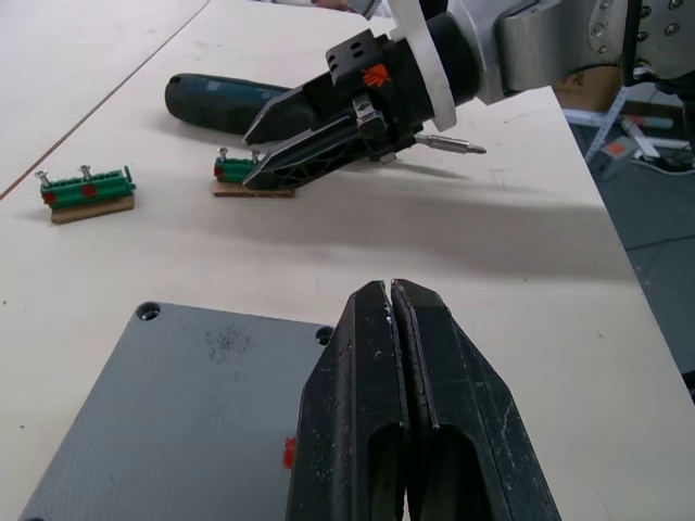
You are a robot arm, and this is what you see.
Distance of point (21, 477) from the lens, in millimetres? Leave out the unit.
155

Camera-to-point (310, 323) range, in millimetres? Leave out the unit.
147

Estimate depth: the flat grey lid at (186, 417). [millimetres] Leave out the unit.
121

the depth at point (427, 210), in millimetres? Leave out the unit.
281

